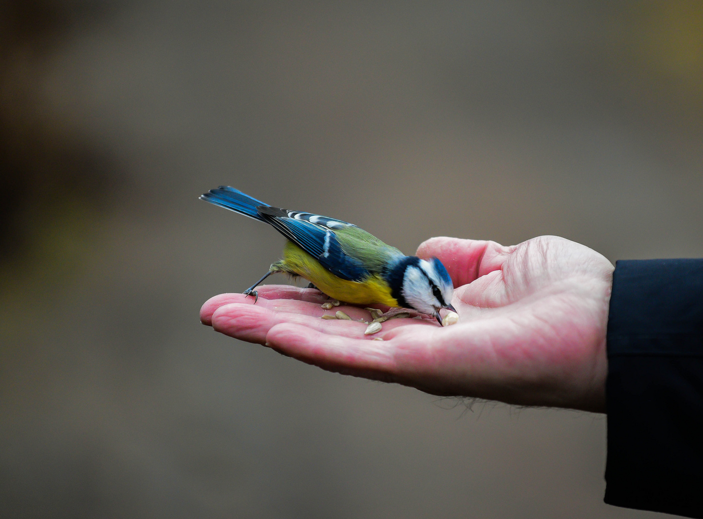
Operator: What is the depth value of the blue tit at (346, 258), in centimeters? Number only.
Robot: 22.2
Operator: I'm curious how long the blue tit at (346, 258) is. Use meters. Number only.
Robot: 0.115
